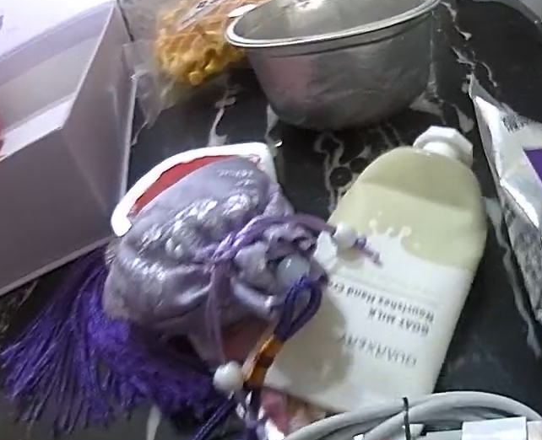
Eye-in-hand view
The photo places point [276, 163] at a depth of 9 inches.
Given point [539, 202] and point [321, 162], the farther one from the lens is point [321, 162].
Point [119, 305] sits 6 inches from the camera.
